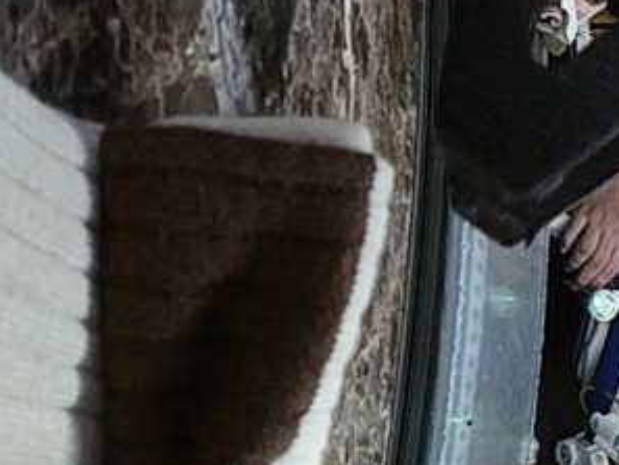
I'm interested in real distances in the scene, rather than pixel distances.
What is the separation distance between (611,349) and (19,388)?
954 mm

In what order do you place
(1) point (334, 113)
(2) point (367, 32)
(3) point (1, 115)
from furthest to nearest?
1. (2) point (367, 32)
2. (1) point (334, 113)
3. (3) point (1, 115)

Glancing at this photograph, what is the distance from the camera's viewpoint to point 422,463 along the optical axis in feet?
0.844

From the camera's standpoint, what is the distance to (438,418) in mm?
272

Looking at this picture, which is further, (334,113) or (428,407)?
(428,407)

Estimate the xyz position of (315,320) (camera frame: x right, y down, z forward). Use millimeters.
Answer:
(1, 11, 87)

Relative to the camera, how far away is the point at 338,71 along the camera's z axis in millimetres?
168

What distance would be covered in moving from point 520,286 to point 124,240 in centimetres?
43.1

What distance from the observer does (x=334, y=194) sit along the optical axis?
3.40 inches

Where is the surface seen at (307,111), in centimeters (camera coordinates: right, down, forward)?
(0.0, -2.6, 15.1)

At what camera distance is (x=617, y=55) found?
2.97 inches

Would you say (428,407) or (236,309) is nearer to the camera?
(236,309)

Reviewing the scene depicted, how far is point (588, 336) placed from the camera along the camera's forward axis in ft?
3.033

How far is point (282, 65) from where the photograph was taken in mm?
140

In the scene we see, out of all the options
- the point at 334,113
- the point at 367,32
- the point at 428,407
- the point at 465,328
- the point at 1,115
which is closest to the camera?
the point at 1,115

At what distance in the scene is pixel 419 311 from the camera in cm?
24.3

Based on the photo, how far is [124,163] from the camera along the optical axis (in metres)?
0.088

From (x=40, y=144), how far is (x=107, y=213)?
14 mm

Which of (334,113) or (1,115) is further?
(334,113)

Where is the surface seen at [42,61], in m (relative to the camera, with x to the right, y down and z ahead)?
(-0.031, -0.020, 0.079)

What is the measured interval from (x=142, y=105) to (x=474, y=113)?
0.151 ft

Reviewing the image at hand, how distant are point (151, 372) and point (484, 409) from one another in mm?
308

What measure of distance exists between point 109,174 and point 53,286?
0.016 metres
